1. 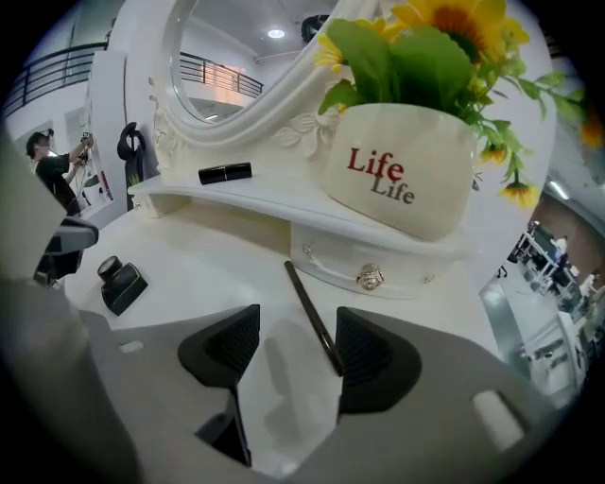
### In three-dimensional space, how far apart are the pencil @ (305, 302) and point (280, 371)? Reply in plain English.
Best guess: 0.067 m.

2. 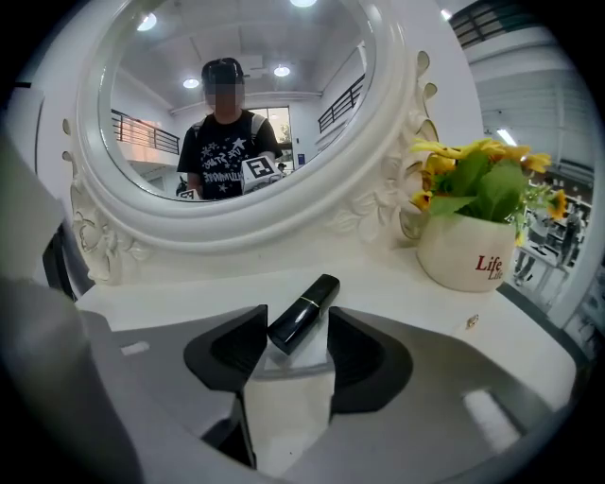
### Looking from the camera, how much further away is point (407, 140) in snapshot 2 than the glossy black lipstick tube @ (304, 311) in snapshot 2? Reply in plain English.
About 0.031 m further away.

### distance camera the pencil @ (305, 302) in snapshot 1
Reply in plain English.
About 0.138 m from the camera.

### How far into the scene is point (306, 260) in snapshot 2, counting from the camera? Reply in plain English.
Close to 0.175 m.

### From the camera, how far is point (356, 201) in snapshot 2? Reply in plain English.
That's 0.157 m.

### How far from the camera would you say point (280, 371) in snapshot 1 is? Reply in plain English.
Its depth is about 0.089 m.

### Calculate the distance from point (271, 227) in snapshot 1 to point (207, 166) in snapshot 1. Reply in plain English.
Best guess: 0.214 m.

